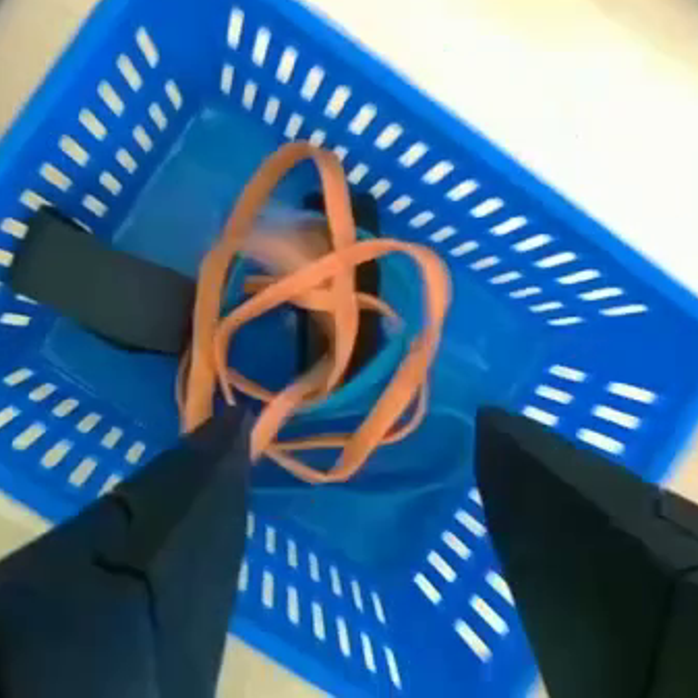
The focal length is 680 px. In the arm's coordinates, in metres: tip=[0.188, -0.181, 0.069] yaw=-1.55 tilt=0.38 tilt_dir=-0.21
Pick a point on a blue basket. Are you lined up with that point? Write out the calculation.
Blue basket: pixel (208, 73)
Spot straight below the gripper: (329, 400)
Offset right in the image ≈ -0.030 m
Offset up in the image ≈ 0.084 m
Image right, in the arm's axes = (cos(yaw), sin(yaw)) = (cos(-1.55), sin(-1.55)) = (0.021, -1.000)
Image up, in the arm's axes = (-sin(yaw), cos(yaw)) = (1.000, 0.021)
Move = offset right · image right + offset up · image up = -0.030 · (0.021, -1.000) + 0.084 · (1.000, 0.021) = (0.083, 0.032) m
New position = tip + move = (0.188, -0.181) + (0.083, 0.032) = (0.271, -0.149) m
Length of the move = √(0.083² + 0.032²) = 0.089 m
Lined up (within 0.02 m)? 0.089 ≥ 0.02, so no
